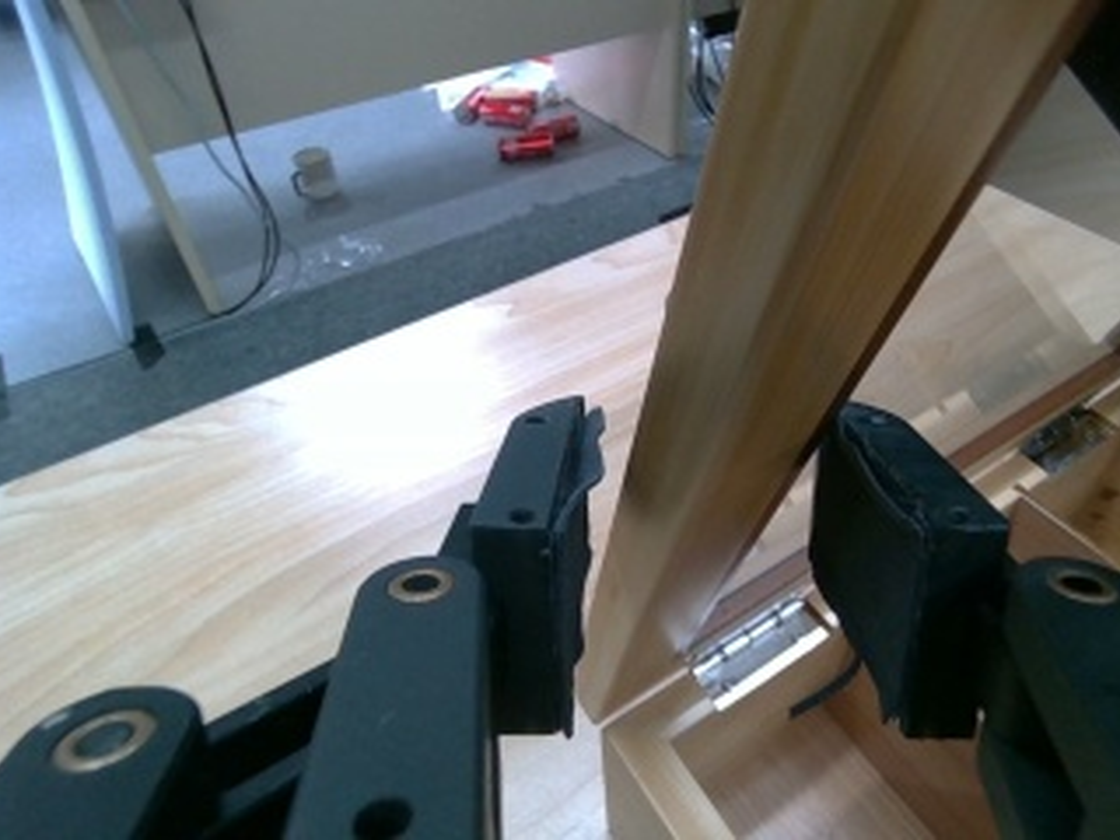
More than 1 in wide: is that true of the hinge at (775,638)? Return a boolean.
false
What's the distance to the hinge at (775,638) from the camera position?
203 mm
